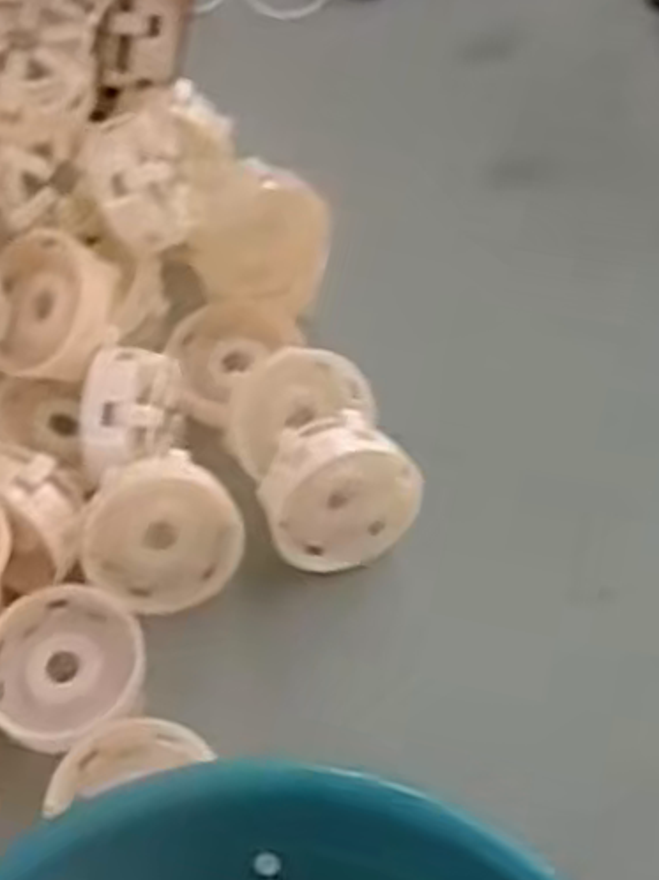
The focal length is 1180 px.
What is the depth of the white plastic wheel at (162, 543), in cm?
50.6
